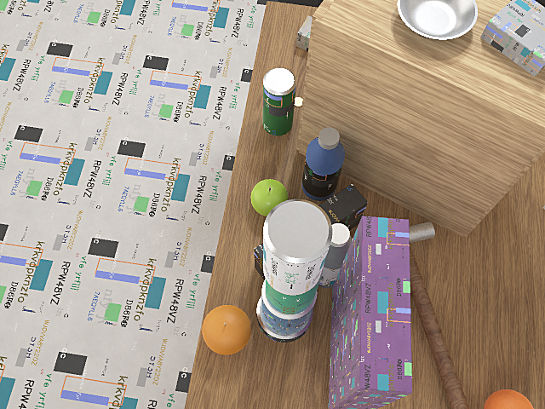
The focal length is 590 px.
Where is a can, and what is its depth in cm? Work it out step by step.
Position in the image: (295, 245)
Edge pixels: (263, 247), (329, 247)
Apparent size = 329 - 263 = 66 px
Real size ≈ 6.2 cm
Depth = focal length · real size / apparent size = 590 · 6.2 / 66 = 55.4 cm
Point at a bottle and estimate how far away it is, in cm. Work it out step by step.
Position in the image: (323, 165)
Edge pixels: (304, 160), (341, 167)
Apparent size = √((341 - 304)² + (167 - 160)²) = 38 px
Real size ≈ 5.7 cm
Depth = focal length · real size / apparent size = 590 · 5.7 / 38 = 88.5 cm
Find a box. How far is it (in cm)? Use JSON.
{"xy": [372, 318], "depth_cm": 61.5}
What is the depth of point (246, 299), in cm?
92.6
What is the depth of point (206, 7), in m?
2.215
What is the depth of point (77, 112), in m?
2.020
